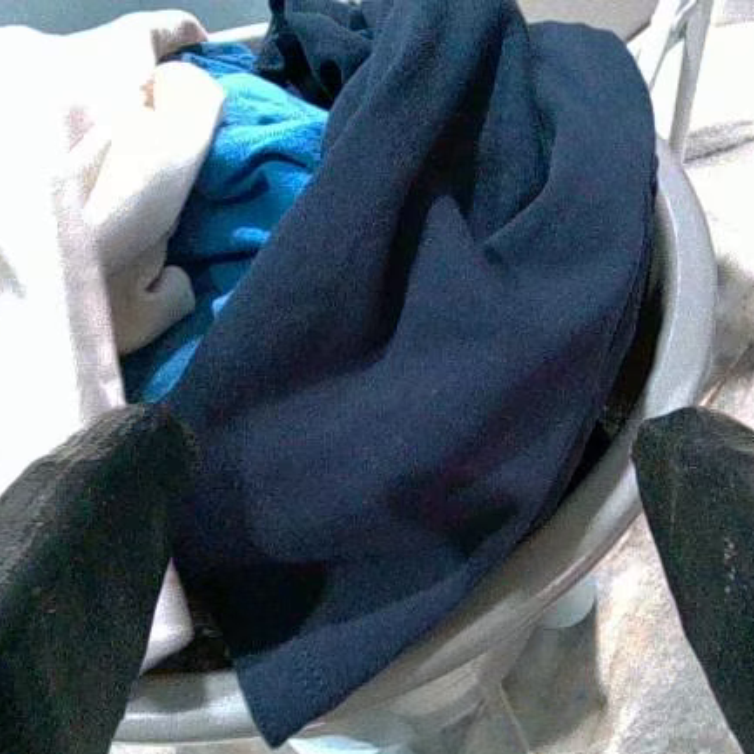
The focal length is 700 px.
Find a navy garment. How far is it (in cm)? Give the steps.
Position in the image: (392, 396)
Opposite edges: (215, 325), (591, 426)
Apparent size = sqrt((591 - 215)^2 + (426 - 325)^2) = 389 px
Actual size ≈ 8.6 cm
Distance from the camera = focal length * actual size / apparent size = 700 * 8.6 / 389 = 15.5 cm
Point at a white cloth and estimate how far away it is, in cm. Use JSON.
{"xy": [16, 164], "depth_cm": 14.3}
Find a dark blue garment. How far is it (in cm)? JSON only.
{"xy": [263, 155], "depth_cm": 17.1}
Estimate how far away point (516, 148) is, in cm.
17.6
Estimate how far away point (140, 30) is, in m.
0.222
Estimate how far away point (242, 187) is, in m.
0.171
